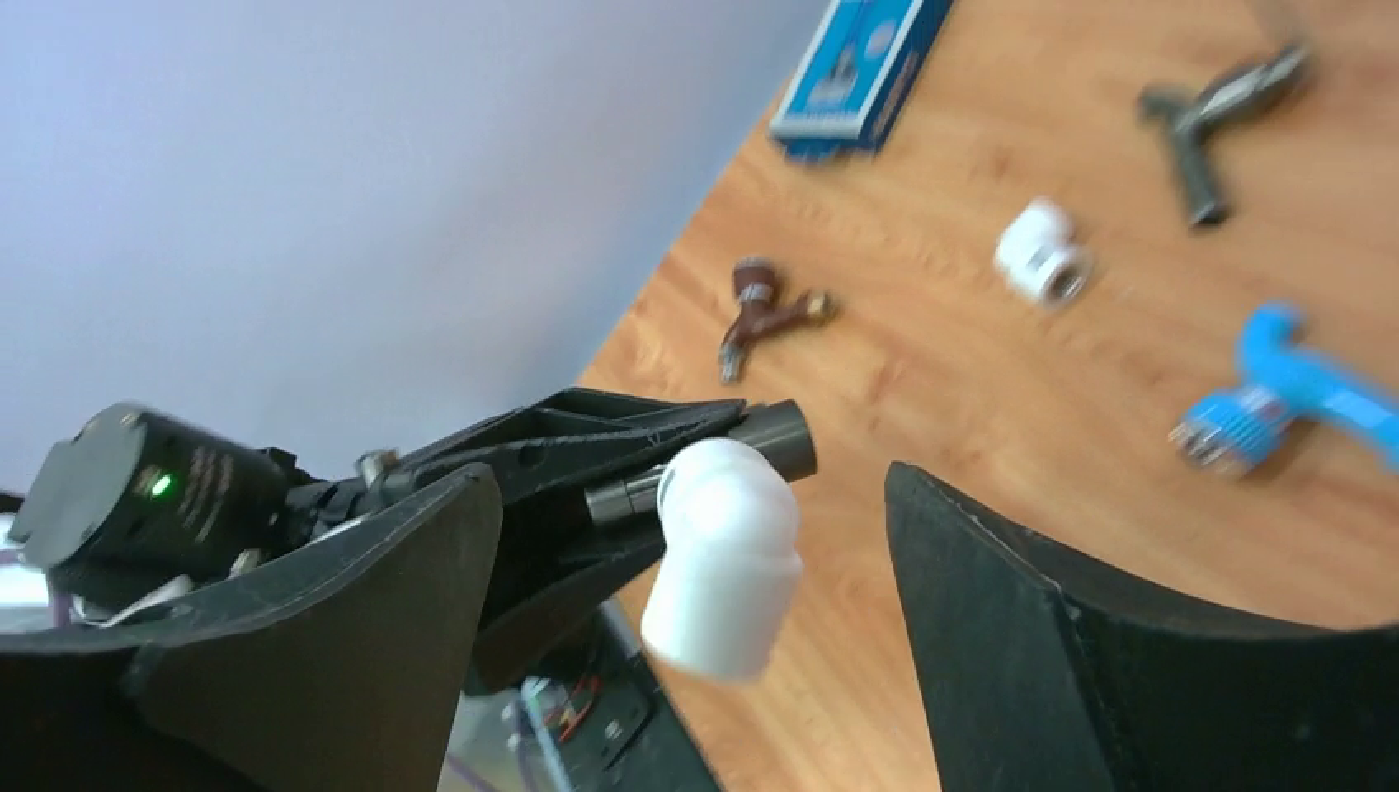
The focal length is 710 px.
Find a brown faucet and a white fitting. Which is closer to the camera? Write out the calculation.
Brown faucet: pixel (764, 320), depth ≈ 58.6 cm
White fitting: pixel (726, 502), depth ≈ 17.0 cm
Comparison: 17.0 < 58.6
Closer: white fitting
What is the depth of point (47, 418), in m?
0.602
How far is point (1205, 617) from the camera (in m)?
0.067
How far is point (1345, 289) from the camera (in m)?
0.350
